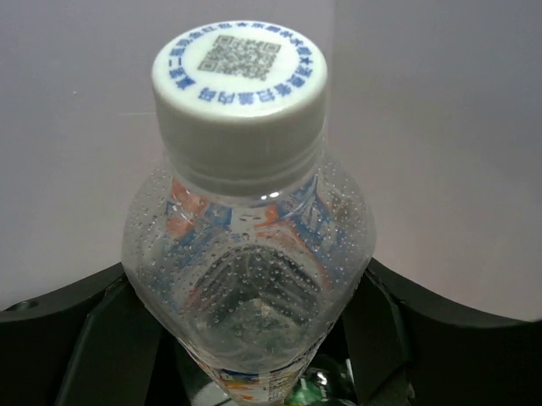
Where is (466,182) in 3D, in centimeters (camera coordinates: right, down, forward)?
(21.9, -2.3, 38.2)

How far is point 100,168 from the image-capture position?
558mm

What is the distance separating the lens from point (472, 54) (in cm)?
34.1

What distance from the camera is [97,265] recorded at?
2.103ft

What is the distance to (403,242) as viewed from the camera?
1.704ft

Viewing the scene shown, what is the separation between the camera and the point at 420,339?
6.8 centimetres

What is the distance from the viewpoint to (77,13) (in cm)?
44.8

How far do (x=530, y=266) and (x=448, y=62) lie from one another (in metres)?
0.226

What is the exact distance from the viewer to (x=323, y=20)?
22.20 inches

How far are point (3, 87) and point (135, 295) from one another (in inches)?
20.10

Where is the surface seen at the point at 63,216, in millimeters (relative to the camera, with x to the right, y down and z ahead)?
(-352, 24, 575)

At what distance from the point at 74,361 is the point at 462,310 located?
0.286 feet

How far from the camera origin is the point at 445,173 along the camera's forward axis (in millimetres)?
408

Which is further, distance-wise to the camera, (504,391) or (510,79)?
(510,79)

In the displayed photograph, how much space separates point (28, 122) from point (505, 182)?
610mm

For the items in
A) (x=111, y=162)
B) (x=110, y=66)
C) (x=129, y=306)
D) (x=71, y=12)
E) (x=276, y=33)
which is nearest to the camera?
(x=276, y=33)

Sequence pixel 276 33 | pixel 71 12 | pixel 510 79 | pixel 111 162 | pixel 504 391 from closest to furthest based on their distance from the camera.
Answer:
pixel 504 391, pixel 276 33, pixel 510 79, pixel 71 12, pixel 111 162

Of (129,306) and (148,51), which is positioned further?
(148,51)

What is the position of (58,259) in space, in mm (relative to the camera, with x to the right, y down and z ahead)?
(-383, 102, 609)

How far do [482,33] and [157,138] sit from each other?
0.460 meters

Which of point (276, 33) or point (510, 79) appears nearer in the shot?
point (276, 33)

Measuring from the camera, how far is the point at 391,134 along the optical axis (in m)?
0.490

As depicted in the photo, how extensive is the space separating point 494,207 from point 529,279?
3.05 inches
